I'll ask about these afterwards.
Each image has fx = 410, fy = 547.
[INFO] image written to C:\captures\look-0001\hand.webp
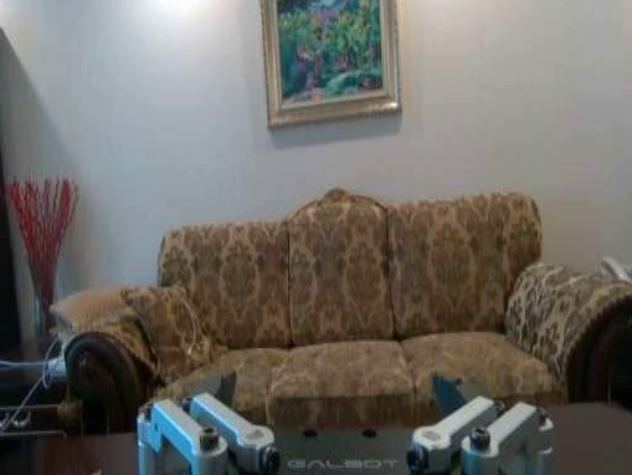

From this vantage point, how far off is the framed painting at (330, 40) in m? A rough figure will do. 2.4 metres
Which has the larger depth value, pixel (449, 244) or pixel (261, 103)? pixel (261, 103)
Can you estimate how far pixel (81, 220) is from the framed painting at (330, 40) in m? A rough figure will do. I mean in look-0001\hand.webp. 1.8 metres
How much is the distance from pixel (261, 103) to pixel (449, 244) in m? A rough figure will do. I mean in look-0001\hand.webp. 1.2 metres
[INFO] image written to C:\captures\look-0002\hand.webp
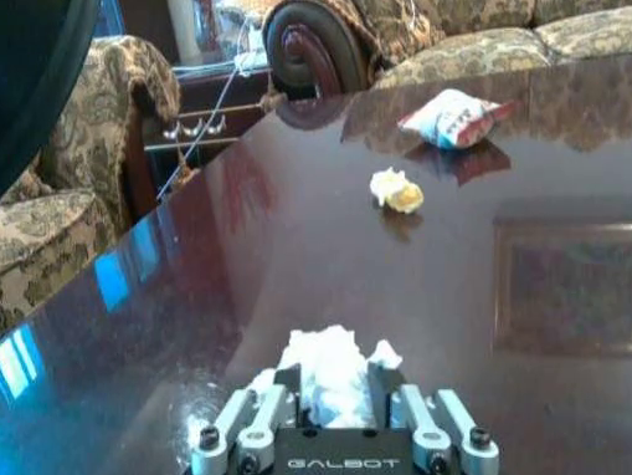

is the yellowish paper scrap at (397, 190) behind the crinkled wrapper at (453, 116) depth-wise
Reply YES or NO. NO
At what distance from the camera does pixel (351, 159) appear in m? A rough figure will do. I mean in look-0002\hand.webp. 0.5 metres
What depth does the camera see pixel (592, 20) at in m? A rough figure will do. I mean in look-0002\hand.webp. 1.3 metres
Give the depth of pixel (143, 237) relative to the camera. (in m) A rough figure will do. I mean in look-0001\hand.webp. 2.5 metres
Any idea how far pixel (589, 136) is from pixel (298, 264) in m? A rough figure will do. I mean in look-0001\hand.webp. 1.7 metres
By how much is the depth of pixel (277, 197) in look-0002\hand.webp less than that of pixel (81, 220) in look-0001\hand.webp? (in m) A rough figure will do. 2.1 metres
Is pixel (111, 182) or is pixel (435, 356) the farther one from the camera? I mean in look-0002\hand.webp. pixel (111, 182)
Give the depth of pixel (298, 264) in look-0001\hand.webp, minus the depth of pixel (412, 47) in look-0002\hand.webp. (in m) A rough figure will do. 0.8 metres
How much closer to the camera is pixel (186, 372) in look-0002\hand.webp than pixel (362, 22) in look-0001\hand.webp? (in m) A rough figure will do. 2.1 metres
